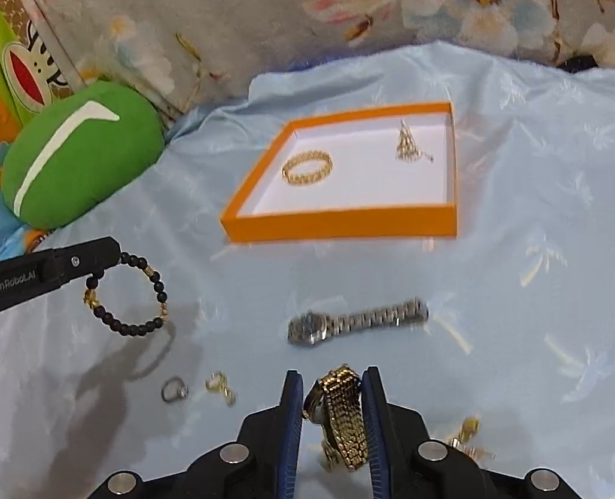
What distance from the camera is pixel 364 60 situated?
0.478m

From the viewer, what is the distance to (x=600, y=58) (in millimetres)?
366

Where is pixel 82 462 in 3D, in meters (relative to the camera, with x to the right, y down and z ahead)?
(-0.175, 0.153, 0.207)

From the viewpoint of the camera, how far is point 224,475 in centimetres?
6.3

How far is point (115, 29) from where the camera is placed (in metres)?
0.527

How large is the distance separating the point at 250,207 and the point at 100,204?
0.371 metres

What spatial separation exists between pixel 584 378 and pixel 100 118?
77.4 cm

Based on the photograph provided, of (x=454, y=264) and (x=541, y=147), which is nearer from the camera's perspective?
(x=454, y=264)

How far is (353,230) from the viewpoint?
294 mm

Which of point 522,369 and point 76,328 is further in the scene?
point 76,328

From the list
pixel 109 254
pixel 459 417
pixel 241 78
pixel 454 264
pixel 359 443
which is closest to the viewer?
pixel 359 443

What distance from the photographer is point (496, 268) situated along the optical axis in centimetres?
23.4

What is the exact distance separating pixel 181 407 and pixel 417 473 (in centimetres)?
20.3

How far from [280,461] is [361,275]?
0.205m

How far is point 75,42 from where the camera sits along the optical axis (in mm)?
579

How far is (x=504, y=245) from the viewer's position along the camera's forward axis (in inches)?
9.71

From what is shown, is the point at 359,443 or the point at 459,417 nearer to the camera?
the point at 359,443

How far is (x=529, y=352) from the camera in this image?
18.0cm

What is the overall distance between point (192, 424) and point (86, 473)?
0.103 m

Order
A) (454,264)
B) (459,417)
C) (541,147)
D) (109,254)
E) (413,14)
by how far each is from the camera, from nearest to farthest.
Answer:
(459,417) → (109,254) → (454,264) → (541,147) → (413,14)

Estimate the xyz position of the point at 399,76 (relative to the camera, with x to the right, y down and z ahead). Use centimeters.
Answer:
(11.9, -23.7, 45.1)

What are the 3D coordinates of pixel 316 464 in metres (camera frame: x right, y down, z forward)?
(0.003, 0.113, 0.172)

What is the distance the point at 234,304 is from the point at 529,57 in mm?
528
